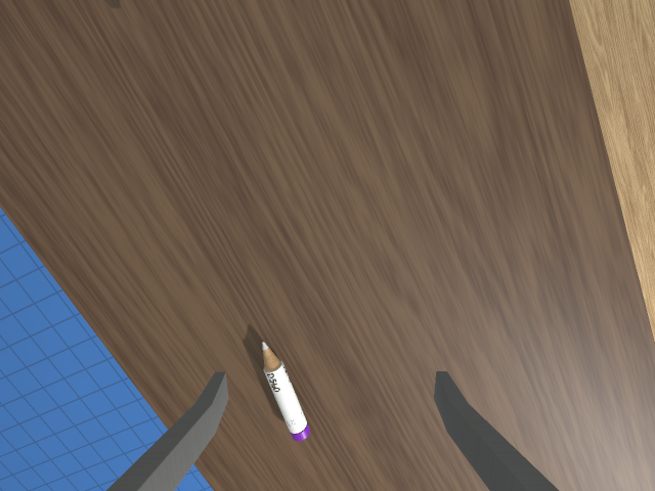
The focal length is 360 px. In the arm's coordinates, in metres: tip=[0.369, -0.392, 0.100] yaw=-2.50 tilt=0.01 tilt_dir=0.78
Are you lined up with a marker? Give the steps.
Marker: at (285, 395)
Going straight down, the gripper lands at: (332, 279)
Offset right in the image ~ -0.035 m
Offset up in the image ~ -0.086 m
Image right, in the arm's axes = (cos(yaw), sin(yaw)) = (cos(-2.50), sin(-2.50)) = (-0.801, -0.598)
Image up, in the arm's axes = (-sin(yaw), cos(yaw)) = (0.598, -0.801)
Move = offset right * image right + offset up * image up = -0.035 * (-0.801, -0.598) + (-0.086) * (0.598, -0.801) = (-0.023, 0.090) m
Goal = tip + move = (0.369, -0.392) + (-0.023, 0.090) = (0.346, -0.302) m
Length of the move = sqrt((-0.023)**2 + 0.090**2) = 0.093 m
Lined up (within 0.02 m)? 0.093 >= 0.02, so no
